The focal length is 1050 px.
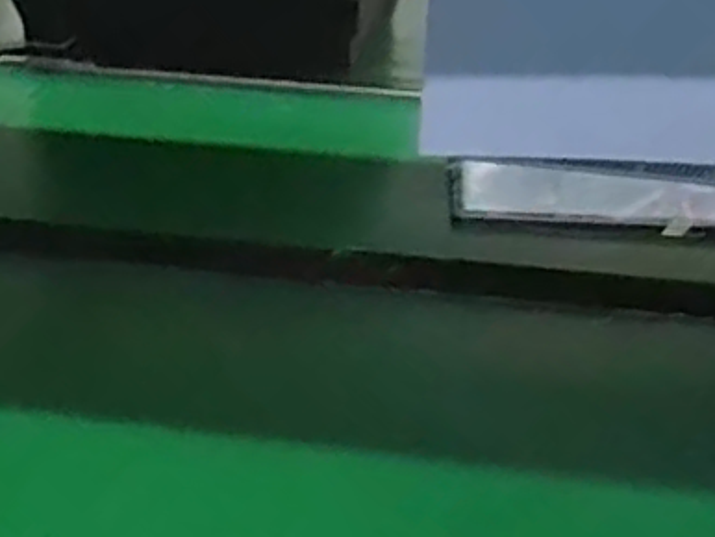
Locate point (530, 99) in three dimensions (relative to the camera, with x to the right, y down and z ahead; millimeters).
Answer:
(113, -111, 692)

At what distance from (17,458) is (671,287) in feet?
1.558

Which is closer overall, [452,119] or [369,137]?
[452,119]

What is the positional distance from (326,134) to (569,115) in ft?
1.093

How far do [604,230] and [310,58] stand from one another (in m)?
0.383

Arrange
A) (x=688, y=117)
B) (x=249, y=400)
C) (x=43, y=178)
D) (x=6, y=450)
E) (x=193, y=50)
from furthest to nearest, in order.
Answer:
(x=193, y=50) > (x=43, y=178) > (x=249, y=400) > (x=688, y=117) > (x=6, y=450)

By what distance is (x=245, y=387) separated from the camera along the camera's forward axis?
779 mm

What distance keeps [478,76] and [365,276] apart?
178 millimetres

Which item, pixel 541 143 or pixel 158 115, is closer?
pixel 541 143

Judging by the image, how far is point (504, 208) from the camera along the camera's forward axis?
86.2 centimetres

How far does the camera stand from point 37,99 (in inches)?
39.73

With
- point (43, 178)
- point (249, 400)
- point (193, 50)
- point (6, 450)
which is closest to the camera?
point (6, 450)

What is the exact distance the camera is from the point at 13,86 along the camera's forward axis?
1.011m

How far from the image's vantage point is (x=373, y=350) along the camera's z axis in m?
0.781

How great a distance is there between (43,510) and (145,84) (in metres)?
0.566

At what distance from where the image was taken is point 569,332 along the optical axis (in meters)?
0.782

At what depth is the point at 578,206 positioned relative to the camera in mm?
880

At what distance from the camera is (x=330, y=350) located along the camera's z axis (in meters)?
0.782

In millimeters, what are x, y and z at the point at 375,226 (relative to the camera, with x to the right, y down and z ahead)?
(15, -34, 876)

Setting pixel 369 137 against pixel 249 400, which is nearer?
pixel 249 400

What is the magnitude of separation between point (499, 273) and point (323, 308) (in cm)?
13.4

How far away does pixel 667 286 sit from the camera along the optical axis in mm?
785

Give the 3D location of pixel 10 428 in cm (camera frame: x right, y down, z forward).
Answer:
(-20.6, 9.5, 62.5)
